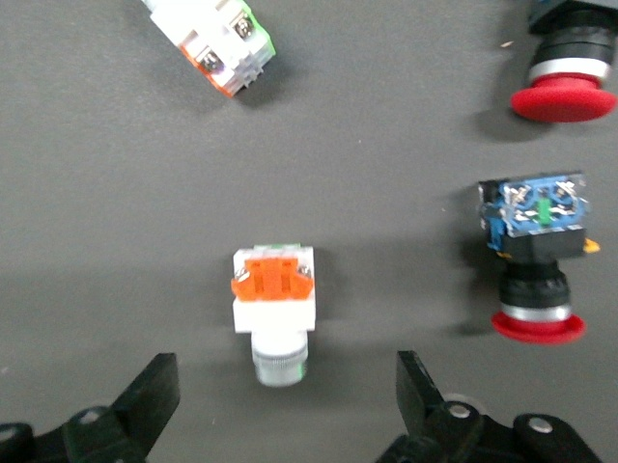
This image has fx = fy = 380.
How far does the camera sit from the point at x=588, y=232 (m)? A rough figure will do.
The distance from the camera to the point at x=588, y=232 is 0.19 m.
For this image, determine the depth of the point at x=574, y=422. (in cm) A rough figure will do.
Measured from the camera, the point at x=574, y=422 is 21 cm away.
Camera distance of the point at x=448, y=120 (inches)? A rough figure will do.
The z-distance from the camera to the point at x=448, y=120 is 7 in.
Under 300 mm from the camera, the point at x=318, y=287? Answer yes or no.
Yes.
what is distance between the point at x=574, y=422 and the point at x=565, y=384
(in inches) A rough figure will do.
The estimated distance from the point at x=565, y=384 to the point at x=574, y=422 is 1 in.
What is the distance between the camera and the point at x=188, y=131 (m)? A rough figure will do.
The point at x=188, y=131 is at a depth of 0.18 m.
